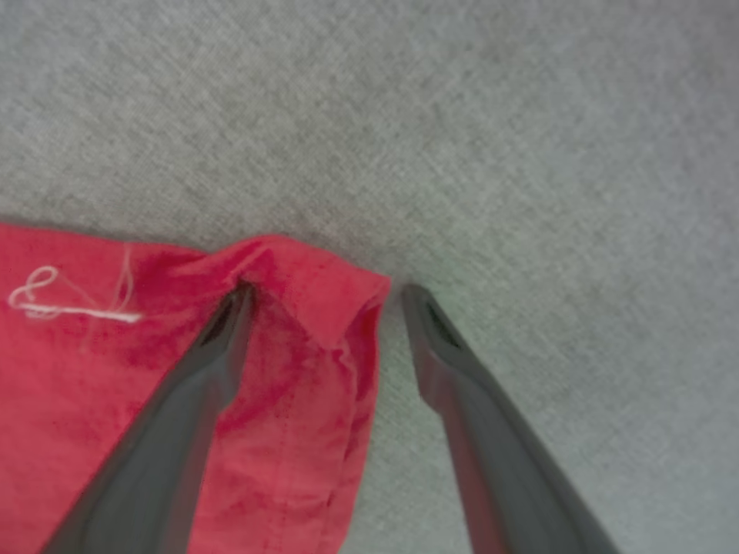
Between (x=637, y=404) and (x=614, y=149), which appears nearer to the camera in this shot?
(x=614, y=149)

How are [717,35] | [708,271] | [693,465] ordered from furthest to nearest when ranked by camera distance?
[693,465] > [708,271] > [717,35]

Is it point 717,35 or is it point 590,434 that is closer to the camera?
point 717,35

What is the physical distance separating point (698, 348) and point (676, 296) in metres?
0.020

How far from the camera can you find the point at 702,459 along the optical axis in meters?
0.134

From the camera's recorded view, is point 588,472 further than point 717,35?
Yes

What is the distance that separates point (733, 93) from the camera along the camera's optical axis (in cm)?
8.4

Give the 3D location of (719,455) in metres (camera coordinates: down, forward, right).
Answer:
(0.060, 0.136, 0.117)

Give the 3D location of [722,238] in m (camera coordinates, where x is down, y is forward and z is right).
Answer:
(-0.009, 0.097, 0.083)

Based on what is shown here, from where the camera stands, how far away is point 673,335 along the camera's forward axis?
10.6cm

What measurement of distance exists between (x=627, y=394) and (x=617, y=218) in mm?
52

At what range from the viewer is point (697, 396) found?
0.118 meters

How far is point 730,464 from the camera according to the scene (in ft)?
0.462

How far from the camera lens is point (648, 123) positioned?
85 millimetres

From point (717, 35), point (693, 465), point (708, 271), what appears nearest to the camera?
point (717, 35)

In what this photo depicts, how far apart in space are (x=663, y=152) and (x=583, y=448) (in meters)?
0.083

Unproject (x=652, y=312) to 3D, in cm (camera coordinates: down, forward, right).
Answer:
(0.9, 10.3, 7.1)

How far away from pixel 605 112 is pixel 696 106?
2.0 centimetres

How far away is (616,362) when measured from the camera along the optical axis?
10.8 centimetres

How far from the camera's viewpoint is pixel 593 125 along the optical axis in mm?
83

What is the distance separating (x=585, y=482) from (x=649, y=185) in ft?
0.299

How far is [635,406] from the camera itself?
4.51 inches

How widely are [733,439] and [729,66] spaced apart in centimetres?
11.9
